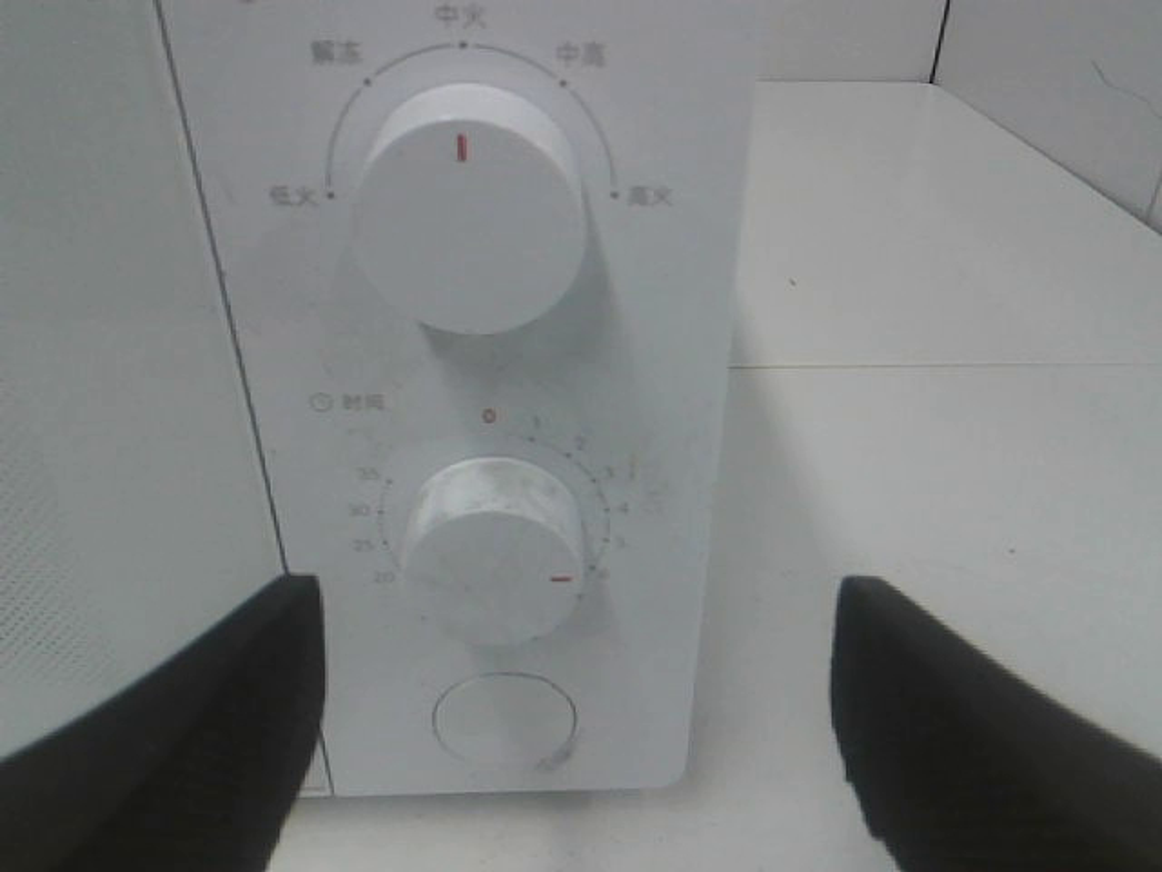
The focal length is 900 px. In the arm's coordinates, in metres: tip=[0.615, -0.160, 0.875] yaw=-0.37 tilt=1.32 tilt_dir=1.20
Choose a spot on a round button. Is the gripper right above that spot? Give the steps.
Round button: at (500, 722)
Spot straight below the gripper: below the image
Offset right in the image ≈ -0.020 m
Offset up in the image ≈ 0.060 m
Image right, in the arm's axes = (cos(yaw), sin(yaw)) = (cos(-0.37), sin(-0.37)) = (0.932, -0.362)
Image up, in the arm's axes = (-sin(yaw), cos(yaw)) = (0.362, 0.932)
Move = offset right × image right + offset up × image up = -0.020 × (0.932, -0.362) + 0.060 × (0.362, 0.932) = (0.003, 0.063) m
Target = tip + move = (0.615, -0.160) + (0.003, 0.063) = (0.618, -0.097) m
Length of the move = √(0.003² + 0.063²) = 0.063 m
Lined up (within 0.02 m)? 0.063 ≥ 0.02, so no
